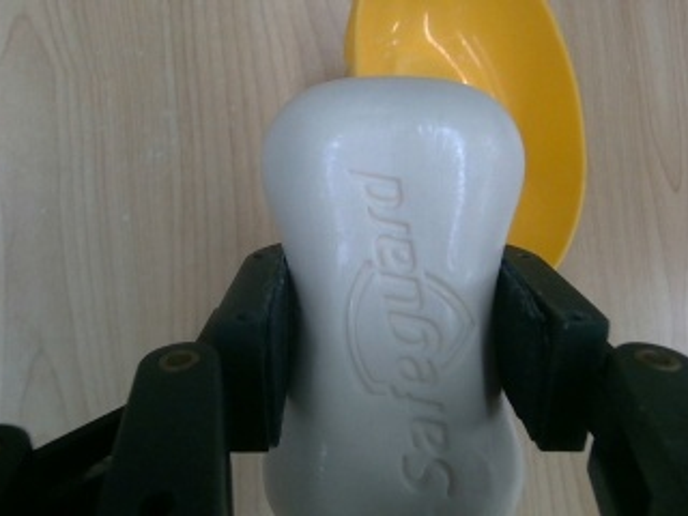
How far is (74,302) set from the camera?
17.7cm

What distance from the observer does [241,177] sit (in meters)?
0.19

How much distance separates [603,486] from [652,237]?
0.641 ft

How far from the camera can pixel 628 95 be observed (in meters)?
0.22

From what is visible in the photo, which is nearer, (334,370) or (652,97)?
(334,370)

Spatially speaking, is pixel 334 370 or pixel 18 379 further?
pixel 18 379

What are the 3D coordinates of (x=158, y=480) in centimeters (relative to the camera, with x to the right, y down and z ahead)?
(-1.9, 2.3, 4.9)

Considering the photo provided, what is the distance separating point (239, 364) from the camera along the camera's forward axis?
0.07m

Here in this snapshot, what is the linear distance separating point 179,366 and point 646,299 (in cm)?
22.6

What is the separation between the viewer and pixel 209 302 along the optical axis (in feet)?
0.61

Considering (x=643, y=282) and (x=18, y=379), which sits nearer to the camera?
(x=18, y=379)

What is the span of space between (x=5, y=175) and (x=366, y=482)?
0.18m

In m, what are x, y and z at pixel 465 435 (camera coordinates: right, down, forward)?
(0.021, 0.030, 0.080)

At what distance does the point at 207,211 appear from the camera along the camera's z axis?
188 millimetres

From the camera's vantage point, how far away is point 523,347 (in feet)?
0.25

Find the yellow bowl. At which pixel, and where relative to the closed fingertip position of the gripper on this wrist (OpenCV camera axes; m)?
(549, 142), offset (0.063, -0.048, 0.054)

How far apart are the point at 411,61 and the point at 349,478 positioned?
0.516 ft

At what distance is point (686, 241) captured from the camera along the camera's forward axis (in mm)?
225
